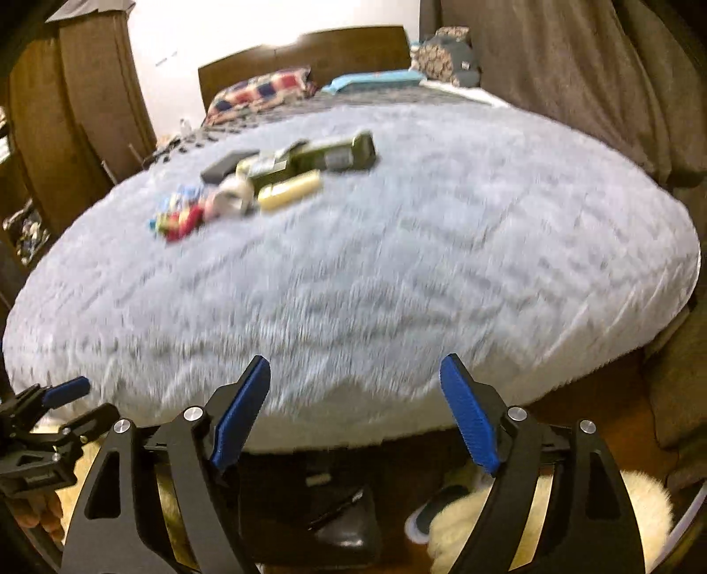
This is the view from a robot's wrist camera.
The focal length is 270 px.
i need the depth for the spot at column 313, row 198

0.226 meters

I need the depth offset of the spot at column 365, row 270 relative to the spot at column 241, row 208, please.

-0.047 meters

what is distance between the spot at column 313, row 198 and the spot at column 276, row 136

0.390 meters

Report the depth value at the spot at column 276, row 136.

0.498 meters

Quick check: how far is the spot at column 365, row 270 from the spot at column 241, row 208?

0.129 meters

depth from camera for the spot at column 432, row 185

0.223 meters

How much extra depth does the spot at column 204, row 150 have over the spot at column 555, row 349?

0.448 meters

